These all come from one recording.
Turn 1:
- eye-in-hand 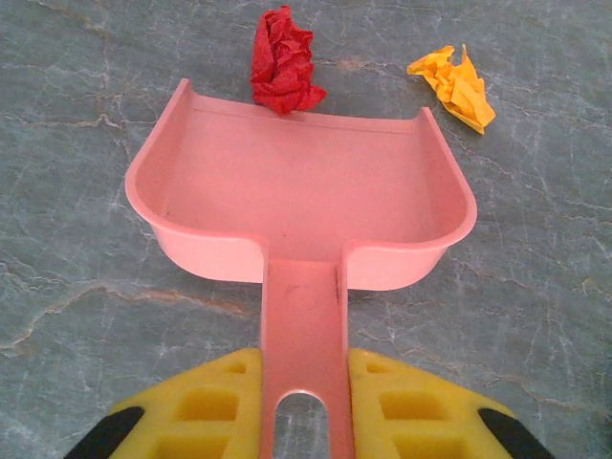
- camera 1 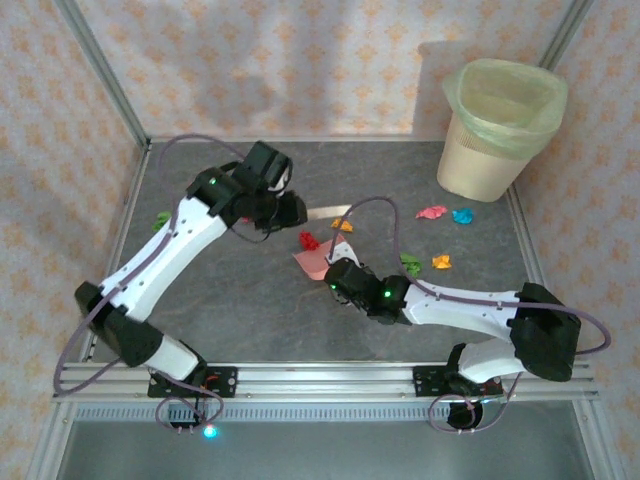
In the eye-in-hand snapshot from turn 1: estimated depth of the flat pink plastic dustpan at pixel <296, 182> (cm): 19
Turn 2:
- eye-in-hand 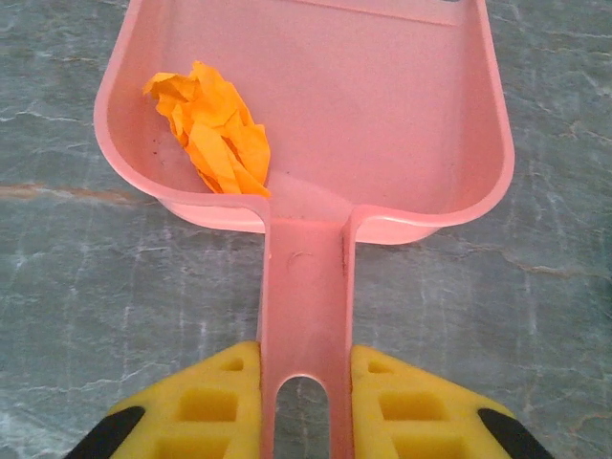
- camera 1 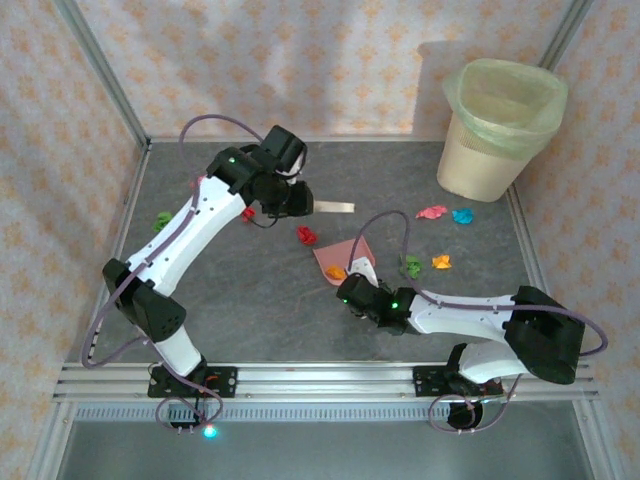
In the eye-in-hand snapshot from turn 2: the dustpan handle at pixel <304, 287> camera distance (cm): 10
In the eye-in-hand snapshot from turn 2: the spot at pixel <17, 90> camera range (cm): 14
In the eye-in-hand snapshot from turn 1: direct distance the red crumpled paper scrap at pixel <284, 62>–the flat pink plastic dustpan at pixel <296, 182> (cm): 7
